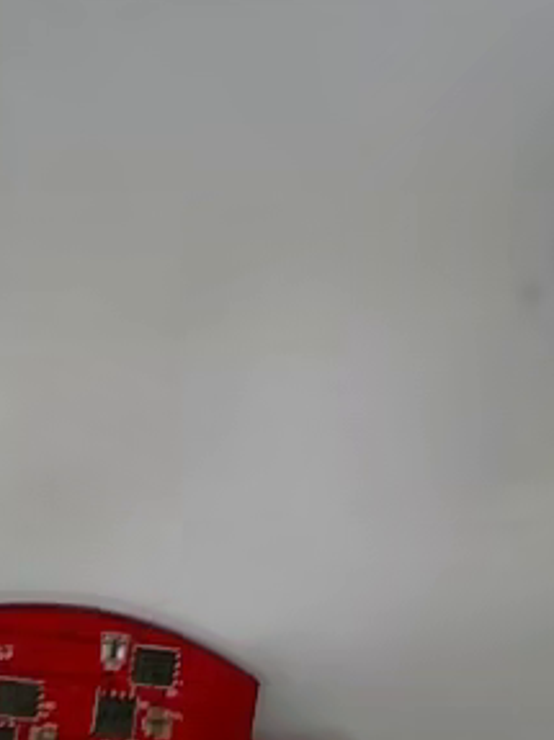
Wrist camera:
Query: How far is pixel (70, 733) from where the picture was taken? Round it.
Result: 13 centimeters
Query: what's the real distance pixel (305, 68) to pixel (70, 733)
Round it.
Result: 9 centimeters
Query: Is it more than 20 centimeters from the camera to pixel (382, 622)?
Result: nope
